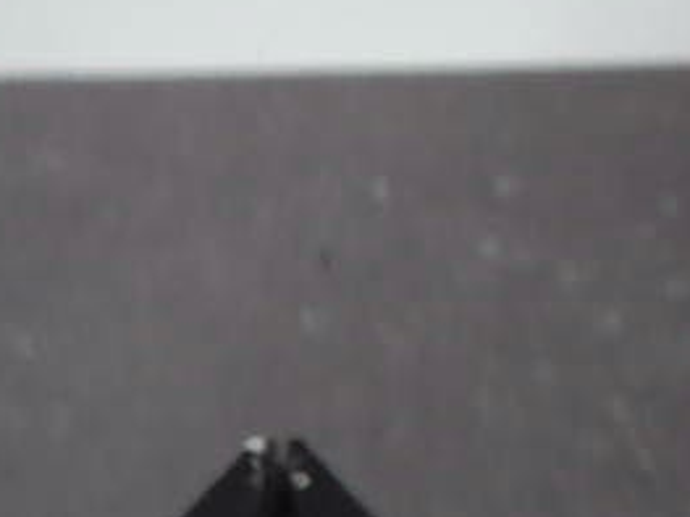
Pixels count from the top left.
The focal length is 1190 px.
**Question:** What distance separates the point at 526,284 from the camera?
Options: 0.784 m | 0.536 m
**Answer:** 0.536 m

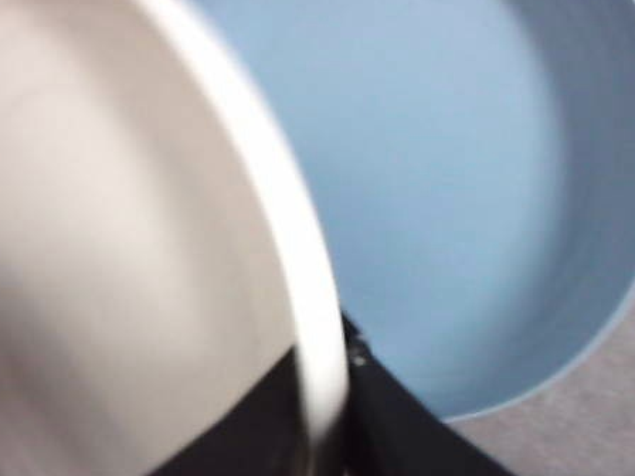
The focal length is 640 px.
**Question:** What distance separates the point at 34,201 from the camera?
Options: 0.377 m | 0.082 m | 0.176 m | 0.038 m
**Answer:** 0.176 m

